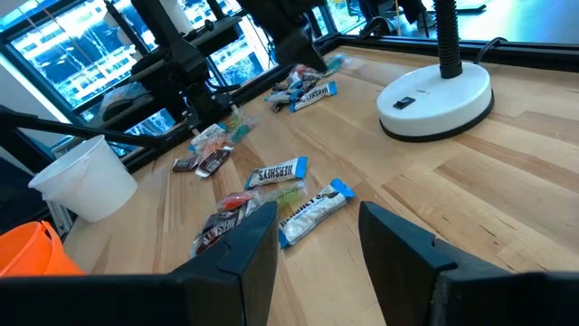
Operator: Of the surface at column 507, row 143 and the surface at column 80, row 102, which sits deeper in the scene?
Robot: The more distant is the surface at column 80, row 102.
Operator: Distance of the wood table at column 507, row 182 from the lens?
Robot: Maybe 0.241 m.
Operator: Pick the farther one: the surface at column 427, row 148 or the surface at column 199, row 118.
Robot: The surface at column 199, row 118 is farther.
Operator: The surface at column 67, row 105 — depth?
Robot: I'd say 3.192 m.
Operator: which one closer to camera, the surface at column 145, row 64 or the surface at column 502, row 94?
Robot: Going with the surface at column 502, row 94.
